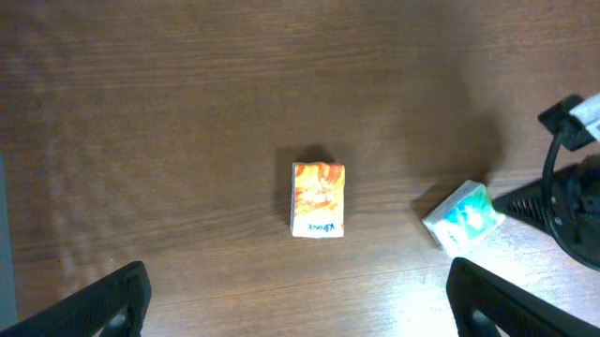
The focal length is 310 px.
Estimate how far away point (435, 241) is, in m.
0.355
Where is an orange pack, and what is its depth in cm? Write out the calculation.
Location: (320, 177)
Opposite edges: (317, 237), (318, 163)
Span in the image = √((318 - 317)² + (237 - 163)²) = 74 px
Real span ≈ 7.5 cm
Distance from the camera = focal length × real span / span in the image = 310 × 7.5 / 74 = 31.4 cm
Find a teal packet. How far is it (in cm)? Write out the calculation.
Location: (465, 218)
Opposite edges: (438, 243), (489, 197)
Span in the image = √((489 - 438)² + (243 - 197)²) = 69 px
Real span ≈ 7.4 cm
Distance from the camera = focal length × real span / span in the image = 310 × 7.4 / 69 = 33.2 cm
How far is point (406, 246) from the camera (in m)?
0.352
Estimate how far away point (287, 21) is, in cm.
32.7
